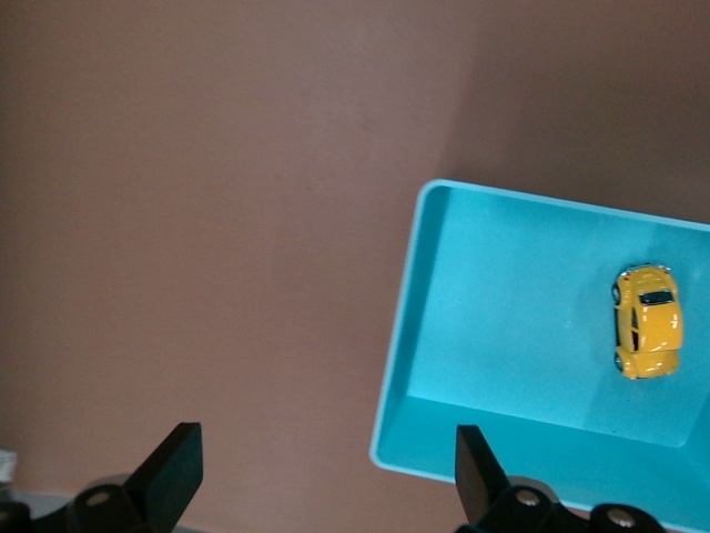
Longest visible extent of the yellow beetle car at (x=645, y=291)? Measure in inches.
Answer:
Around 3.7 inches long.
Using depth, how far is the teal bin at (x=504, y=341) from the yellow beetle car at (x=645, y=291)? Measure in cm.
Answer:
Approximately 12.4 centimeters.
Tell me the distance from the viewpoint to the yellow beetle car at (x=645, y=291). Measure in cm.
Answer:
The depth is 34.4 centimeters.
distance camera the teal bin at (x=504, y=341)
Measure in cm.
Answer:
The teal bin at (x=504, y=341) sits about 40.9 centimeters away.
